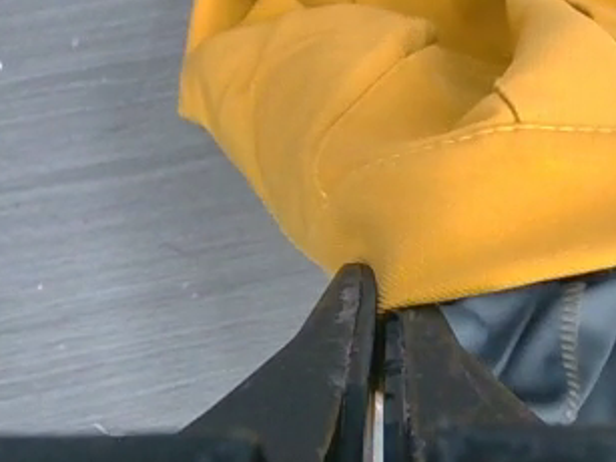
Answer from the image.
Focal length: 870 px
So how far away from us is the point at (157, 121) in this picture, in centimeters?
42.6 centimeters
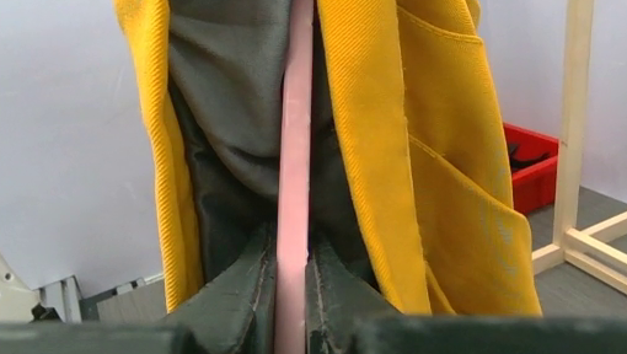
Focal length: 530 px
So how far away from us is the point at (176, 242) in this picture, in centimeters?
12.1 centimeters
